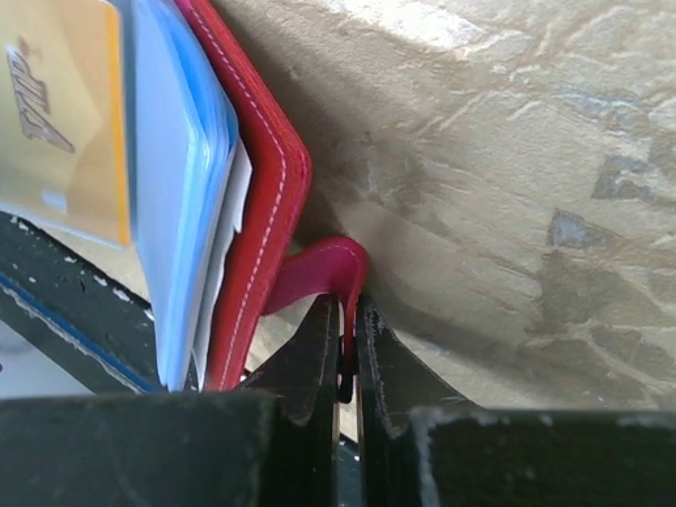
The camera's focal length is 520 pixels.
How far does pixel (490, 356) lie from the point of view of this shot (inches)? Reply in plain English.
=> The distance from the camera to pixel (490, 356) is 5.3in.
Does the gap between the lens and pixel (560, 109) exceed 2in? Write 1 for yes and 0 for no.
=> 1
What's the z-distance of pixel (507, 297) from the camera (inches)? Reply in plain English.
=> The z-distance from the camera to pixel (507, 297) is 4.8in.
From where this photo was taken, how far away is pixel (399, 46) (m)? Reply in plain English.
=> The camera sees pixel (399, 46) at a depth of 0.103m.
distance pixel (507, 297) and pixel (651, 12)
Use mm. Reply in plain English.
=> As the crow flies, pixel (507, 297) to pixel (651, 12) is 66mm.
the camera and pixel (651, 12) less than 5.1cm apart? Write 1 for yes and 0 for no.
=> 0
